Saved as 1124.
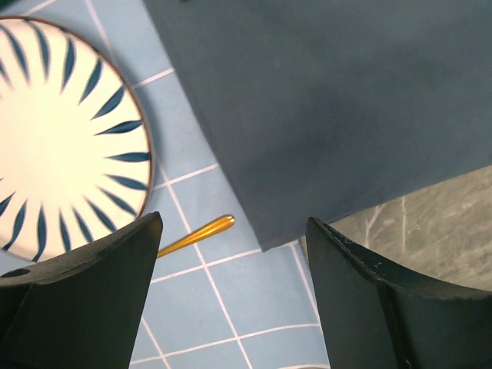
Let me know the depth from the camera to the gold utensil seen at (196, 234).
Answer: 10.4 inches
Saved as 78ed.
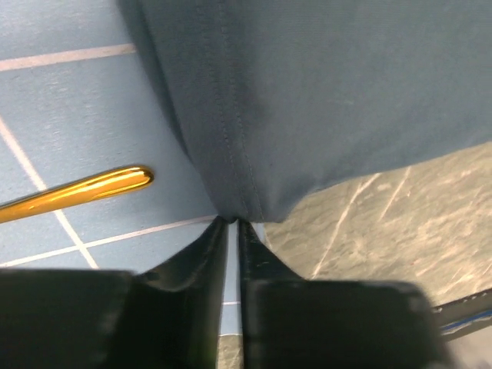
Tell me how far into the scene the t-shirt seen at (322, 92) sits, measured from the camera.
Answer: 4.7 inches
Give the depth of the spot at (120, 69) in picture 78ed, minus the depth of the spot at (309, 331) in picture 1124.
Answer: -7.1 inches
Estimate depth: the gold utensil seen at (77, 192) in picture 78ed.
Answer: 4.7 inches
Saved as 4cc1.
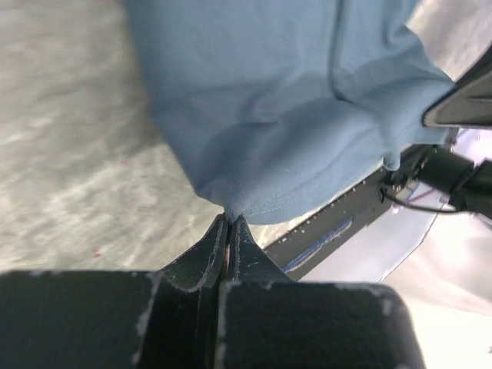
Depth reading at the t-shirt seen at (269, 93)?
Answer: 7.8 inches
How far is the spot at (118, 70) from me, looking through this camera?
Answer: 5.6 inches
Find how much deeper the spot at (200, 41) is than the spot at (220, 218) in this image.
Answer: 0.9 inches
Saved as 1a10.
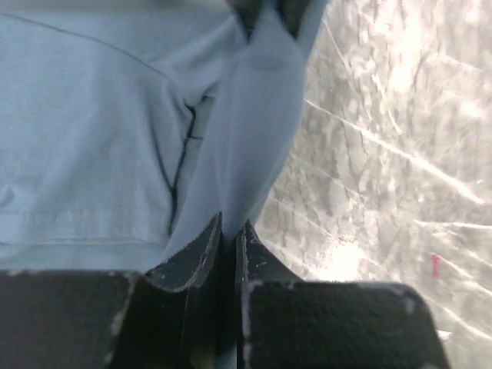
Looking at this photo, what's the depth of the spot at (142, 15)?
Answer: 8.2 inches
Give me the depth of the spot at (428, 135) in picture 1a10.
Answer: 8.5 inches
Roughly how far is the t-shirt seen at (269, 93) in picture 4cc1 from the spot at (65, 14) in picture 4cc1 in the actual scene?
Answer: 4.7 inches
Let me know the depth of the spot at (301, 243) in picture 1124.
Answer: 10.1 inches
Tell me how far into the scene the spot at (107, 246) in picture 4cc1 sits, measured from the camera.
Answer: 7.6 inches
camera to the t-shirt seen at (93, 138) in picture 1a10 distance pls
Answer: 8.1 inches
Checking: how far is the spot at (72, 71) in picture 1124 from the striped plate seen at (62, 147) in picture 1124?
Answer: 2.5 inches
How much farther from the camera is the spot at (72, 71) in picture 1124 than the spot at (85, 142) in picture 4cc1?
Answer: 3.3 inches
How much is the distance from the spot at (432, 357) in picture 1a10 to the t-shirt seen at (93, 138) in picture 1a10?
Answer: 8.7 inches
